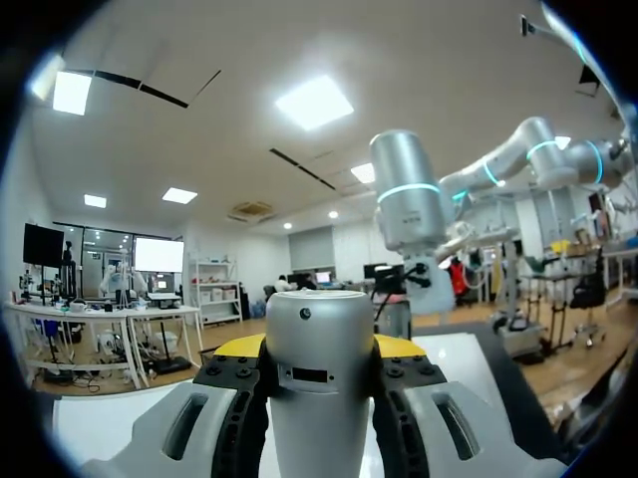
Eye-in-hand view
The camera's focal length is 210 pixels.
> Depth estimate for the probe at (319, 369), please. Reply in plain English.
The distance between the lens and the probe at (319, 369) is 0.07 m.
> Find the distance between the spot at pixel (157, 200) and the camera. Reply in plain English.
The z-distance from the camera to the spot at pixel (157, 200) is 3.11 m.
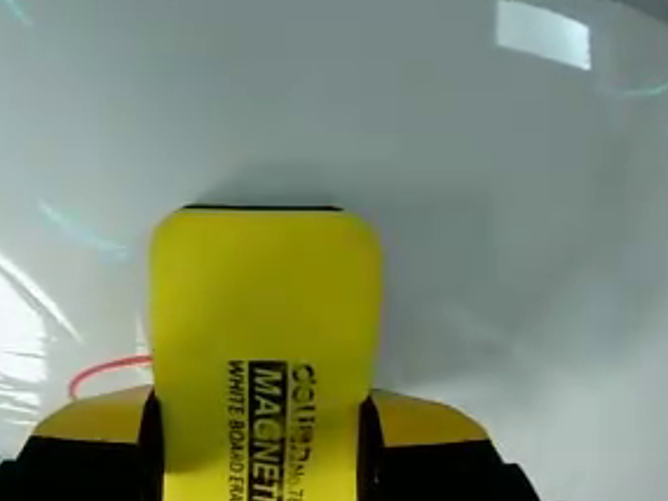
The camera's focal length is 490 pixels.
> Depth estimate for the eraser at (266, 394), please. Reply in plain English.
The distance between the lens and the eraser at (266, 394) is 0.10 m.
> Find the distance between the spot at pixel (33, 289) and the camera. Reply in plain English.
The z-distance from the camera to the spot at pixel (33, 289) is 0.12 m.
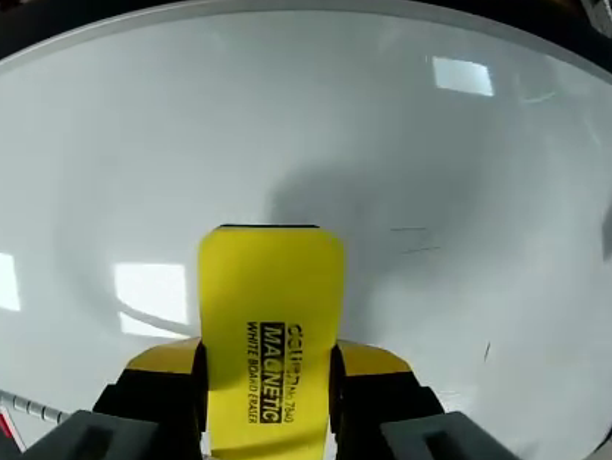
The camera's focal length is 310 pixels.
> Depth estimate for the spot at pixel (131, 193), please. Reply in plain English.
The distance between the lens and the spot at pixel (131, 193) is 0.16 m.
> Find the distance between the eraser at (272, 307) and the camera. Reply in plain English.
The z-distance from the camera to the eraser at (272, 307) is 0.09 m.
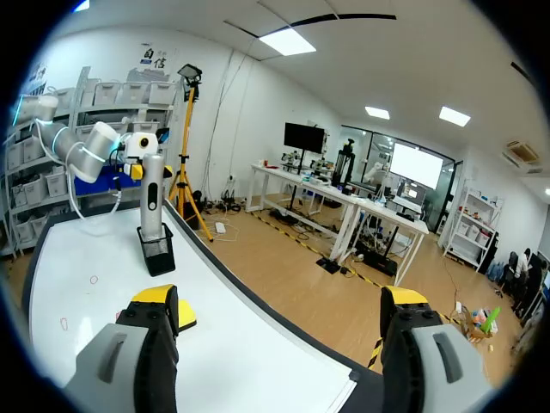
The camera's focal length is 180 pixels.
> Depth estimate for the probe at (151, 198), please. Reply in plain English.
The distance between the lens and the probe at (151, 198) is 0.30 m.
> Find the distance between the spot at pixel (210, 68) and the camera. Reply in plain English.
The z-distance from the camera to the spot at pixel (210, 68) is 1.91 m.
